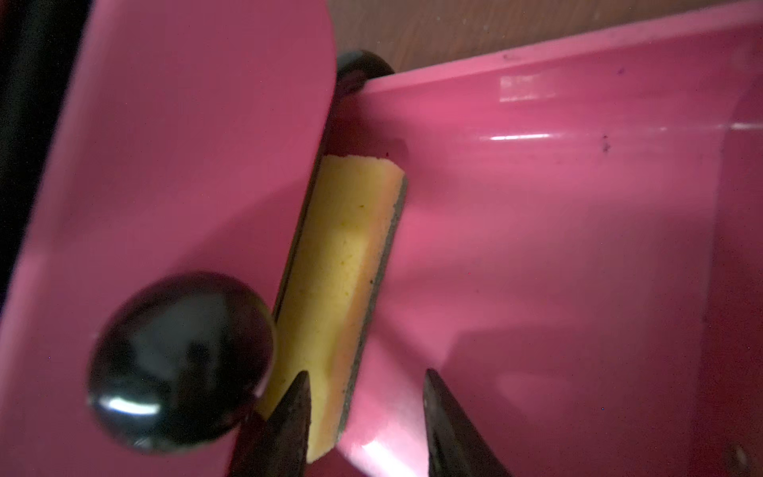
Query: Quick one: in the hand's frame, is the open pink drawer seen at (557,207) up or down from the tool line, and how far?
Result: 5.2 cm up.
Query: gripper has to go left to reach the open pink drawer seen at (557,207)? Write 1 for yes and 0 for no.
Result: 0
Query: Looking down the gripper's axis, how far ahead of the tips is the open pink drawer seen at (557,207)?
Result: About 2.9 cm.
